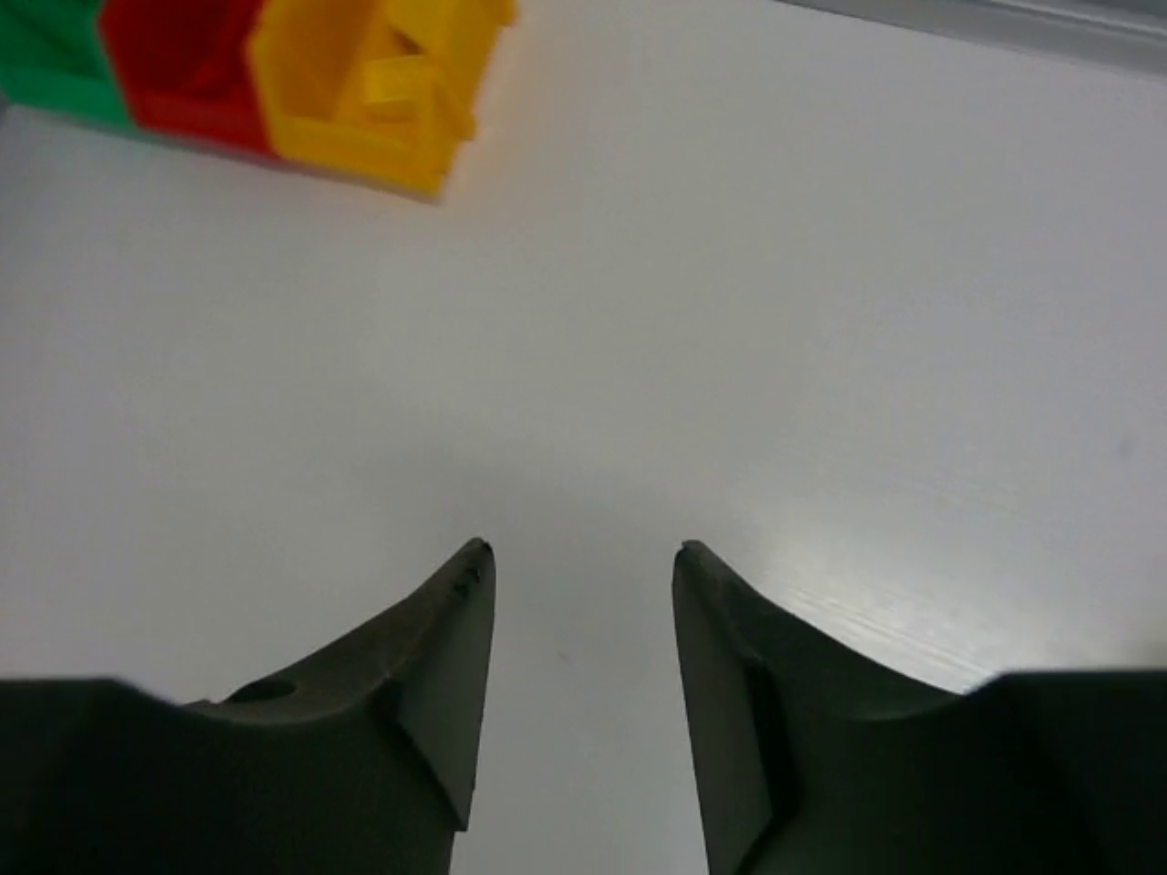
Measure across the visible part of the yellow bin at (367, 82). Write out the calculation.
Actual span ≈ 13.2 cm
Opposite edges: (259, 97), (475, 97)
Span in the image = 475 − 259 = 216 px
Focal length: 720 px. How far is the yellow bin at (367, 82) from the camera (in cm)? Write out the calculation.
Distance from the camera = focal length × actual span / span in the image = 720 × 13.2 / 216 = 44.0 cm
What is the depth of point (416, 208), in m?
0.479
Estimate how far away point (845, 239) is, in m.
0.424
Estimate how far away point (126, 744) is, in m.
0.036
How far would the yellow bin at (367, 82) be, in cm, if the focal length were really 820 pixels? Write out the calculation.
Distance from the camera = focal length × actual span / span in the image = 820 × 13.2 / 216 = 50.1 cm
